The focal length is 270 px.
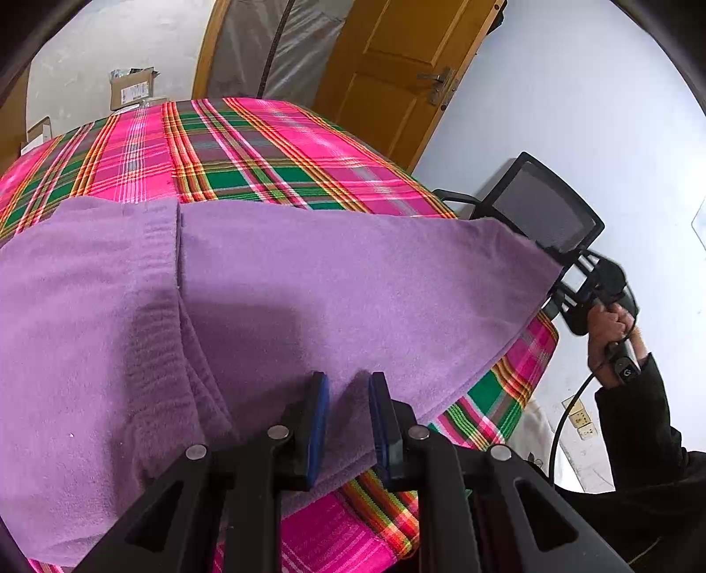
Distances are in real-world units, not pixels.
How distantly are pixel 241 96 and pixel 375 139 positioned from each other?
0.907 m

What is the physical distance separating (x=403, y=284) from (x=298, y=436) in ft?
0.448

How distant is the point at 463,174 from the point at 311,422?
4.092ft

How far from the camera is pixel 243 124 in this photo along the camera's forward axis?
1.096ft

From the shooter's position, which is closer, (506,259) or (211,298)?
(211,298)

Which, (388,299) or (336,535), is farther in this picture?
(388,299)

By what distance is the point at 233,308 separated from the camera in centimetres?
12.7

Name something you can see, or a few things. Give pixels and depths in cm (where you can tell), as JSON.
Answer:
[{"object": "dark sleeve", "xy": [640, 423]}, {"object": "purple sweater", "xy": [309, 300], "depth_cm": 15.0}, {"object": "wooden door", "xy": [406, 66]}, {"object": "plaid cloth", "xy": [247, 154], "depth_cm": 26.6}, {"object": "mesh chair", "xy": [543, 212]}]

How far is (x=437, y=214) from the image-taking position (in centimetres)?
32.4

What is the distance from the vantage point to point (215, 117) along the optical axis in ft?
1.102

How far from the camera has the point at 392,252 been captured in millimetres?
205

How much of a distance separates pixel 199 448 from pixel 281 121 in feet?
1.650

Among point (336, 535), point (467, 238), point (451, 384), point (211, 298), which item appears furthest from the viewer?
point (467, 238)

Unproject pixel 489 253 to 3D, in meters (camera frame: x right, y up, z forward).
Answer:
(0.154, 0.063, 0.268)

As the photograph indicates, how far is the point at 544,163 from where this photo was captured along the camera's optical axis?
738 mm

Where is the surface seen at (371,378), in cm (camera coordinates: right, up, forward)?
(0.9, -3.1, 11.9)

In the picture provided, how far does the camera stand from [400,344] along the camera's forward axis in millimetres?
157

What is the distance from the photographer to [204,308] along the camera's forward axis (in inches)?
4.73
